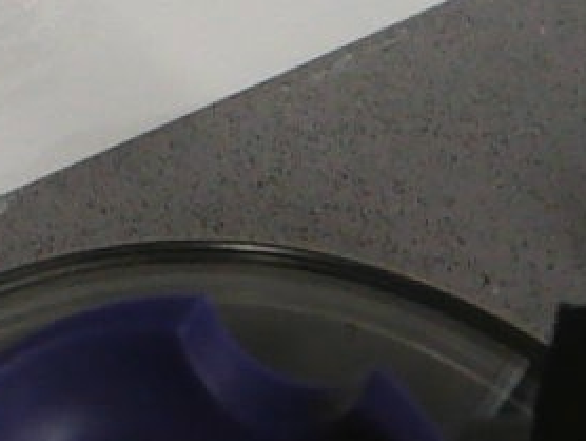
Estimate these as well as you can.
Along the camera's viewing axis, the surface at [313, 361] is 18 centimeters out.
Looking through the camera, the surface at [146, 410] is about 13 centimeters away.
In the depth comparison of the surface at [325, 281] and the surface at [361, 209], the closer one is the surface at [325, 281].
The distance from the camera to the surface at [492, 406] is 18 centimeters.
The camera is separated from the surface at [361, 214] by 43 centimeters.
